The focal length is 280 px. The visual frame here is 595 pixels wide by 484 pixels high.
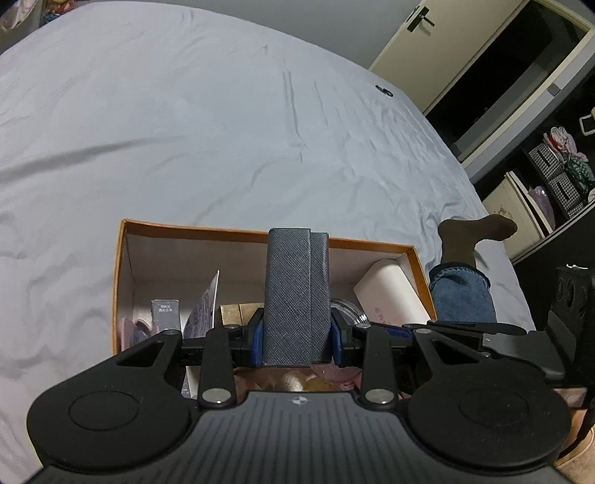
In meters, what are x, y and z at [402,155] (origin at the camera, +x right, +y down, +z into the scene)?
(0.238, -0.226, 0.594)

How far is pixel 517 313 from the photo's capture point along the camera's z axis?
52.2 centimetres

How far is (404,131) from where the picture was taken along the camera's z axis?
0.692 m

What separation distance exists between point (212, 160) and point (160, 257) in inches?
7.21

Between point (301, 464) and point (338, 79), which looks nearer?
point (301, 464)

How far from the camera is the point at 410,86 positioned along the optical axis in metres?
1.333

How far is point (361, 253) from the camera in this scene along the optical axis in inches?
9.86

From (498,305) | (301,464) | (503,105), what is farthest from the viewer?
(503,105)

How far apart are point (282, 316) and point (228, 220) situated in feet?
0.661

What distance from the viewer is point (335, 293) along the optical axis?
0.982 ft

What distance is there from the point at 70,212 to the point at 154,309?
15.7 centimetres

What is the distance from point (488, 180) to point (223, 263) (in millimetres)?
1602

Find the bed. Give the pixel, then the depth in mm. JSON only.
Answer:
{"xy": [186, 130], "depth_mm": 321}

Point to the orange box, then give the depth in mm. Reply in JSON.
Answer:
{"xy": [192, 231], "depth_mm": 169}

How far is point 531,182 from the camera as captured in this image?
1094 millimetres

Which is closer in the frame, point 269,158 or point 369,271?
point 369,271

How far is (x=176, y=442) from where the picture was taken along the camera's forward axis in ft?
0.129

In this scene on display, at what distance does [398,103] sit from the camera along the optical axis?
0.828m

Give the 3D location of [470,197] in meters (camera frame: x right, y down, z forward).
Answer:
(0.500, -0.163, 0.701)
